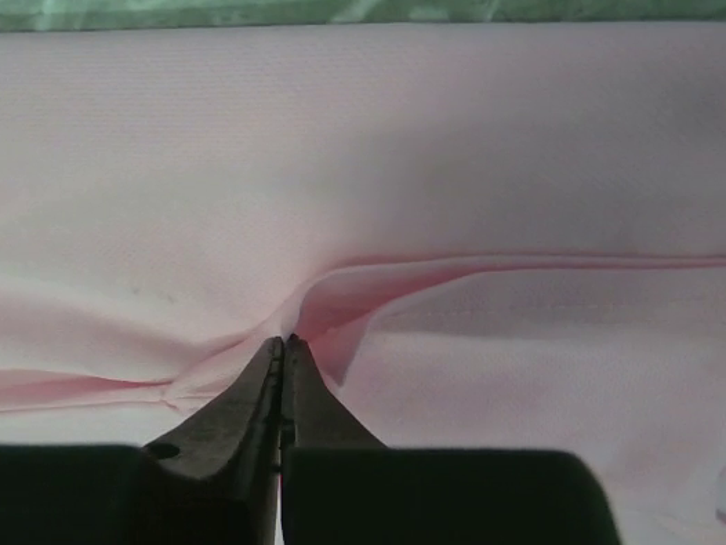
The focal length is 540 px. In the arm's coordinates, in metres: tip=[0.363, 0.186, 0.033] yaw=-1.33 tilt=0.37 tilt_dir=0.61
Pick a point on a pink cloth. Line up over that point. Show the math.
Pink cloth: pixel (485, 214)
Where the gripper would land: (293, 323)
Gap right in the image ~ 0.050 m
Gap up in the image ~ 0.036 m
Image right, in the arm's axes = (cos(yaw), sin(yaw)) = (cos(-1.33), sin(-1.33)) = (0.238, -0.971)
Image up, in the arm's axes = (-sin(yaw), cos(yaw)) = (0.971, 0.238)
Move = gap right * image right + gap up * image up = 0.050 * (0.238, -0.971) + 0.036 * (0.971, 0.238) = (0.047, -0.040) m
Target = tip + move = (0.363, 0.186) + (0.047, -0.040) = (0.410, 0.146) m
Length of the move = sqrt(0.047**2 + (-0.040)**2) = 0.062 m
Already lined up (within 0.02 m)? 0.062 >= 0.02, so no
